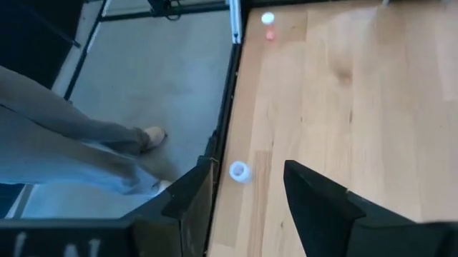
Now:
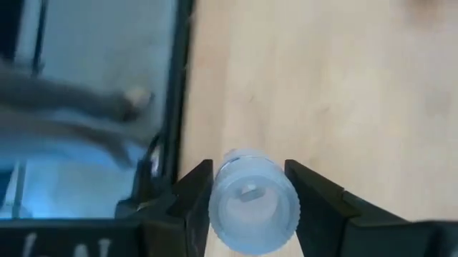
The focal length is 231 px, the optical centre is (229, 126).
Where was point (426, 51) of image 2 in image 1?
[346, 97]
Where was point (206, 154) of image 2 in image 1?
[243, 141]
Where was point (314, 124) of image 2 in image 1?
[299, 126]
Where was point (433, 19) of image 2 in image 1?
[348, 85]
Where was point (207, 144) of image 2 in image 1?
[244, 136]
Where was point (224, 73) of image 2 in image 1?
[254, 102]
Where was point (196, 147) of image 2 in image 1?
[237, 137]
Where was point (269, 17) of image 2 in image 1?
[278, 78]
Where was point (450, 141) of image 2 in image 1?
[356, 133]
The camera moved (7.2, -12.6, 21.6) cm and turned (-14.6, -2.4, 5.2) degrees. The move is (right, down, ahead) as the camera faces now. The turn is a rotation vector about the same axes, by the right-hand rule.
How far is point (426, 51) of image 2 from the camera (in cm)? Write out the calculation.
In image 1: (346, 97)
Lens distortion: small
Without the rotation = (346, 97) rotated by (14.6, 2.4, -5.2) degrees = (362, 20)
Disparity in x = 362 - 426 = -64 px
Pixels from centre = 362 - 229 = 133 px
Depth = (focal length * move right - pixels from centre * move ahead) / disparity = (231 * 7.2 - 133 * 21.6) / (-64) = (1663.2 - 2872.8) / (-64) = -1209.6 / (-64) = 18.9 cm
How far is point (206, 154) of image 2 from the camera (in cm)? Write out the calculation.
In image 1: (243, 141)
Lens distortion: small
Without the rotation = (243, 141) rotated by (14.6, 2.4, -5.2) degrees = (252, 80)
Disparity in y = 80 - 154 = -74 px
Pixels from centre = 80 - 126 = -46 px
Depth = (focal length * move down - pixels from centre * move ahead) / disparity = (231 * (-12.6) - (-46) * 21.6) / (-74) = (-2910.6 - (-993.6)) / (-74) = -1917 / (-74) = 25.9 cm
